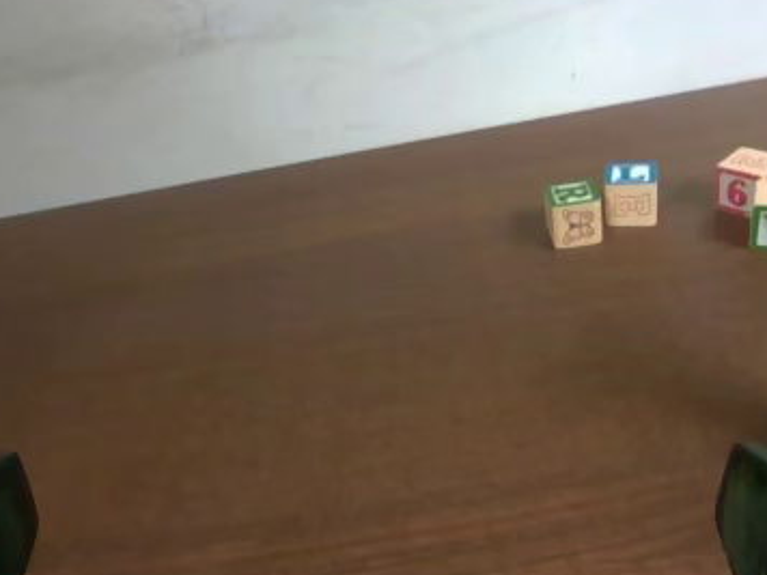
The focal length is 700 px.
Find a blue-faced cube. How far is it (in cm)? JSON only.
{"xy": [630, 175], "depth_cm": 43.6}
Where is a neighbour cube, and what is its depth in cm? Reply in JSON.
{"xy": [750, 164], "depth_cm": 41.9}
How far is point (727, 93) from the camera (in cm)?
58.5
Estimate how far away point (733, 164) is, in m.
0.423
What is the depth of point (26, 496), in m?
0.095
